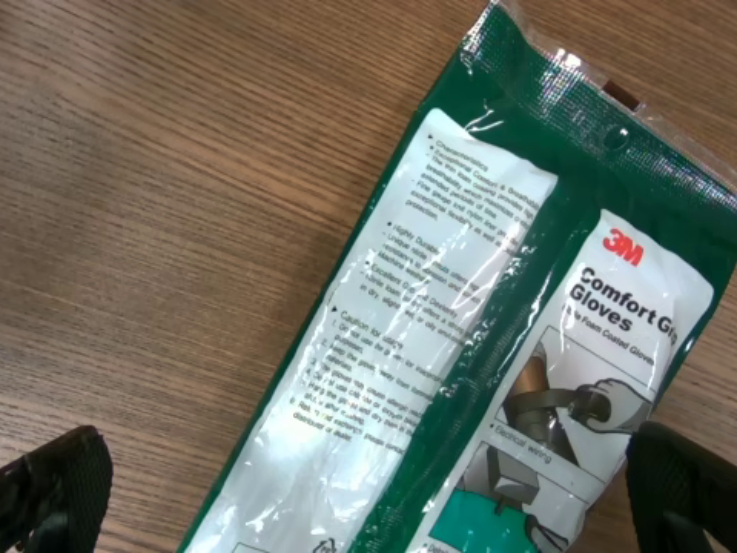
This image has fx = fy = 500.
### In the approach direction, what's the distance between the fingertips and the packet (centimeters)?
8.3

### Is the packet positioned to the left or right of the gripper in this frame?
right

